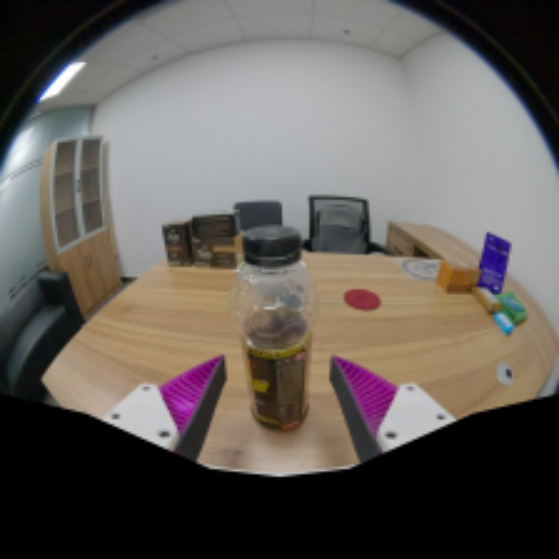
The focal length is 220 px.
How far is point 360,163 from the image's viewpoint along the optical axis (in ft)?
5.103

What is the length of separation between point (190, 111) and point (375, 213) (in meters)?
1.936

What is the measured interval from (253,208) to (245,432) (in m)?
1.533

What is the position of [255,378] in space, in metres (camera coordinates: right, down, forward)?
(-0.023, 0.091, 0.185)

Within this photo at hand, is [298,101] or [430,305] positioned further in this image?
[298,101]

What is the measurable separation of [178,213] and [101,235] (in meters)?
1.017

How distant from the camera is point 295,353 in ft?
0.562

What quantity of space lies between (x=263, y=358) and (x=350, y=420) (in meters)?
0.093

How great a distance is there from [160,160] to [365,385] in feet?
7.368

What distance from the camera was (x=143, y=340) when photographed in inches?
13.95

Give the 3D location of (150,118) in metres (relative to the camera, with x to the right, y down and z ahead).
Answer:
(-1.305, -1.605, 1.402)

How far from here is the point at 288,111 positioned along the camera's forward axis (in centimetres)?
141.2

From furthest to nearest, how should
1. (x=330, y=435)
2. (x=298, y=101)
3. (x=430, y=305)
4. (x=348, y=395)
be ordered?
1. (x=298, y=101)
2. (x=430, y=305)
3. (x=330, y=435)
4. (x=348, y=395)

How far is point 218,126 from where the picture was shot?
148.3 centimetres

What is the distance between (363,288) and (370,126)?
1679 millimetres

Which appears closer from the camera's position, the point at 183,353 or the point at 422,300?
the point at 183,353

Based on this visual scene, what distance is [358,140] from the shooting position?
1.474 m

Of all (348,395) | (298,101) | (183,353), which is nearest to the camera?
(348,395)

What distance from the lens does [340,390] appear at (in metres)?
0.118

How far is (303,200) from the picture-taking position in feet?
5.686

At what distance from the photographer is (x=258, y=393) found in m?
0.194

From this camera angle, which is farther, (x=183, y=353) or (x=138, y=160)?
(x=138, y=160)

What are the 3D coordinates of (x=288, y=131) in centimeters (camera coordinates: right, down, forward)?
(6.0, -120.9, 149.2)
